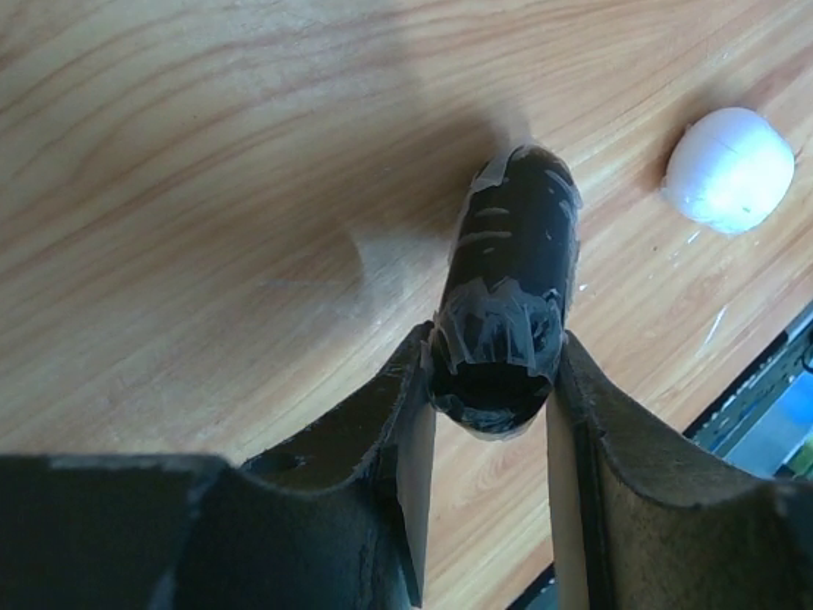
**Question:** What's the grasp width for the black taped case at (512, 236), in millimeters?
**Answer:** Roughly 24 millimeters.

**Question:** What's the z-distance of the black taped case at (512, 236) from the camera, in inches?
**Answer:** Roughly 4.8 inches.

